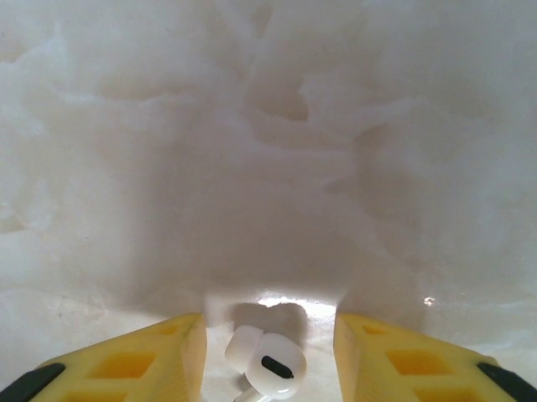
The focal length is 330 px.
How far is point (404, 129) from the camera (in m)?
0.073
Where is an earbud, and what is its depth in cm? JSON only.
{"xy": [271, 360], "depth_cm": 8.6}
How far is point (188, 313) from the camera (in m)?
0.088
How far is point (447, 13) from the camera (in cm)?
6.5
